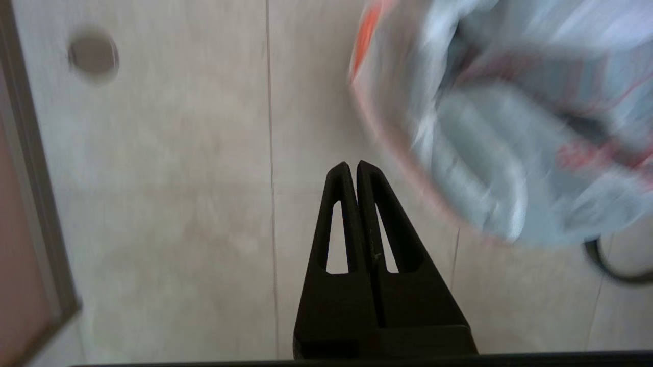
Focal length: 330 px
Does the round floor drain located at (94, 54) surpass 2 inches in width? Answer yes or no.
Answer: yes
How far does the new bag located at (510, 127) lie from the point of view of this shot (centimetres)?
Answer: I'd say 27.4 centimetres.
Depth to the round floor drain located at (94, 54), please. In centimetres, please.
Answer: The camera is 42.6 centimetres from the round floor drain located at (94, 54).
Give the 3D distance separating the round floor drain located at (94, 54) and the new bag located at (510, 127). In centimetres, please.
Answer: Around 49.5 centimetres.
